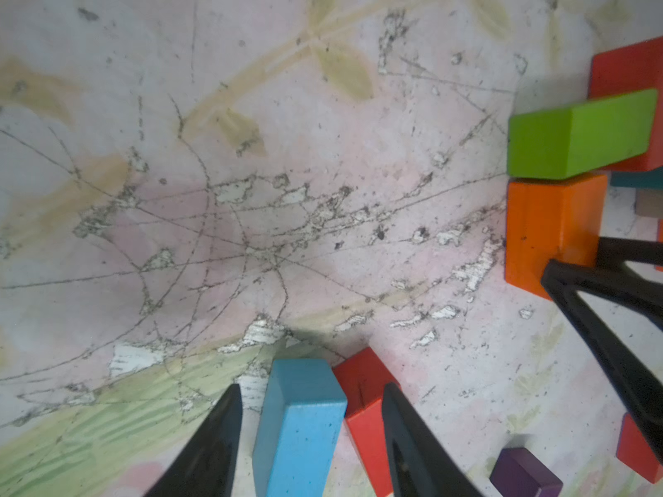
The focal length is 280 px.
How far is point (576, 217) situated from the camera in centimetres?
14.6

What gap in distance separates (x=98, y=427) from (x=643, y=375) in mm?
231

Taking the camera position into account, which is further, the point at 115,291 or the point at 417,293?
the point at 417,293

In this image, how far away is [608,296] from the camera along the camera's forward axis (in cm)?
12.9

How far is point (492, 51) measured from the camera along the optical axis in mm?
139

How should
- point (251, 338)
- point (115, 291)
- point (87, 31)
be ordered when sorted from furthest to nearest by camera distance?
point (251, 338) > point (115, 291) > point (87, 31)

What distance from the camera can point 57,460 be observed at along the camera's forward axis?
0.11 m

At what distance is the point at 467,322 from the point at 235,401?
0.15m

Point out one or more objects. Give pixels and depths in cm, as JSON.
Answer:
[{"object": "red block", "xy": [364, 387], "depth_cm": 13.4}, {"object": "blue block", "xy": [298, 421], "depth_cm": 11.4}]

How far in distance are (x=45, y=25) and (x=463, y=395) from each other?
265 millimetres

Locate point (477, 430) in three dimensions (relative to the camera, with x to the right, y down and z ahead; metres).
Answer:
(0.107, 0.126, 0.216)

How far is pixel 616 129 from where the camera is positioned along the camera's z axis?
14.2 centimetres

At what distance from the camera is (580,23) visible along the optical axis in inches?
6.13

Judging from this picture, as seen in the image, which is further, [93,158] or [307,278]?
[307,278]

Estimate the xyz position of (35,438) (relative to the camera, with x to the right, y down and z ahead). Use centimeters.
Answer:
(-11.7, 7.0, 10.4)

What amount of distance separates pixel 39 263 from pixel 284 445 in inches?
4.35

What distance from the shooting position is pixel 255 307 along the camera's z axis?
0.13m

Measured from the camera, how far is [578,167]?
0.454 feet
